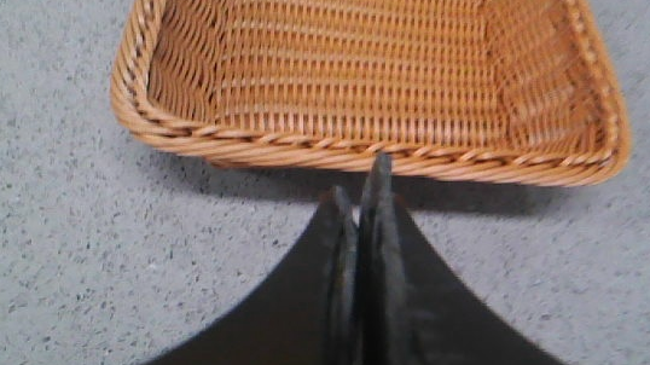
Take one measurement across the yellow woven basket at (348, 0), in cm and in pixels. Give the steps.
True size ≈ 24.6 cm
Opposite edges: (132, 11), (588, 11)
Apparent size = 588 − 132 = 456 px
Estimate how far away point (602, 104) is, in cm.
29.9
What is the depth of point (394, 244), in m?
0.095
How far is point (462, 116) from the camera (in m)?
0.345
